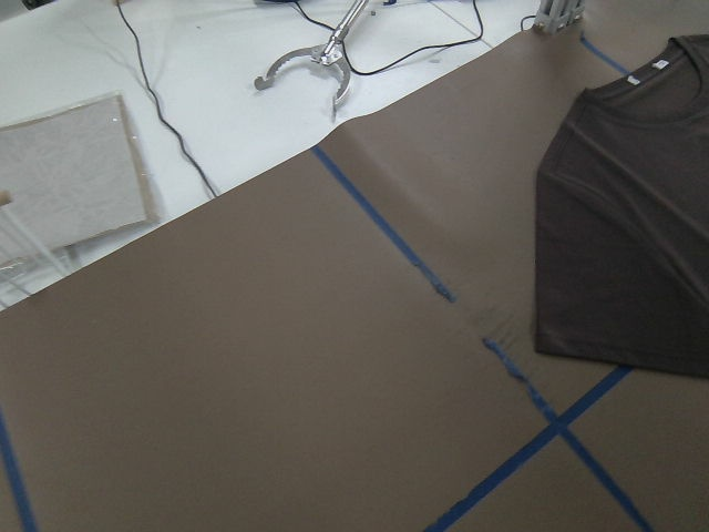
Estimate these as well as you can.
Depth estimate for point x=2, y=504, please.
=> Around 0.427 meters.
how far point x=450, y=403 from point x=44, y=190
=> I'd say 0.623 meters.
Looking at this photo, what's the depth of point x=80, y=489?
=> It's roughly 0.432 meters from the lens.
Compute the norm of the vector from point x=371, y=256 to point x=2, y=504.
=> About 0.393 meters, straight-line.
